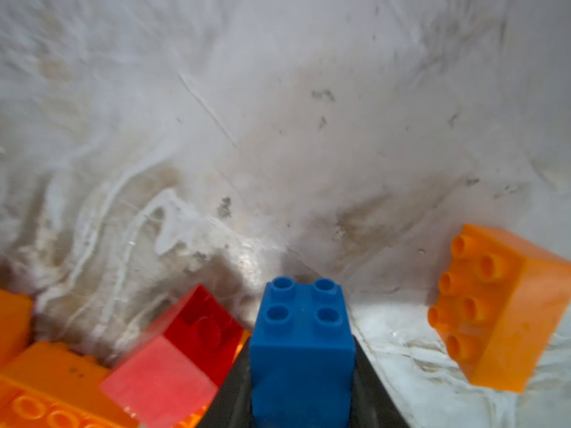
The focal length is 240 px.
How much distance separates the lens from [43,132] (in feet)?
0.343

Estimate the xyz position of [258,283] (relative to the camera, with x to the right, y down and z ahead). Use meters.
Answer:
(-0.012, 0.031, 0.115)

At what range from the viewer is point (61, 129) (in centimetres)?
10.3

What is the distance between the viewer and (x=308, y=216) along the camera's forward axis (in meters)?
0.103

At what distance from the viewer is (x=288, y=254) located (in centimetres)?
10.9

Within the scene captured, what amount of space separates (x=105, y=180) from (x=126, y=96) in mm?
35

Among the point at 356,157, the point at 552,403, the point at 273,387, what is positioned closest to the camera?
the point at 273,387

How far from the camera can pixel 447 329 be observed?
0.095 m

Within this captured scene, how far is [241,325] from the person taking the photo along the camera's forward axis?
0.401ft

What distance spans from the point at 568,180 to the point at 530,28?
57 millimetres

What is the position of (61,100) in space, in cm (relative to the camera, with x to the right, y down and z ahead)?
(-8.7, -4.2, 10.0)

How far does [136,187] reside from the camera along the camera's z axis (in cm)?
10.7

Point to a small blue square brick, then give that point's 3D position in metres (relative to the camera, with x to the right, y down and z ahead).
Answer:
(303, 334), at (0.006, 0.035, 0.075)

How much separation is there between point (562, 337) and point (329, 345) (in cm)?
12.8

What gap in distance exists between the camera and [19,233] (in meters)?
0.119

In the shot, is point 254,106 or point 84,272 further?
point 84,272

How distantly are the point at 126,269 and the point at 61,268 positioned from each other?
3.2cm

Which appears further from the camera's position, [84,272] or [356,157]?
[84,272]
